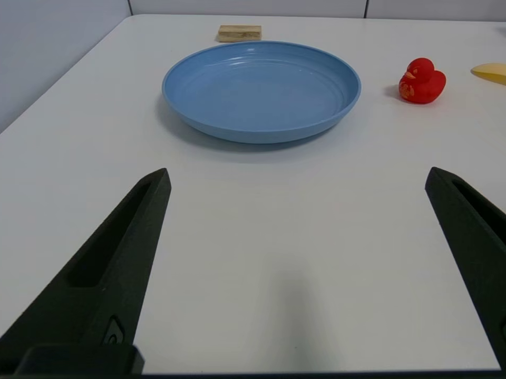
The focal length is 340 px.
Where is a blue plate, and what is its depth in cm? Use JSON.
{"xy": [261, 89], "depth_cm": 37.5}
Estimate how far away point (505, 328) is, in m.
0.08
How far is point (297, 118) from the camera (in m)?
0.33
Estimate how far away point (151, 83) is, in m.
0.40
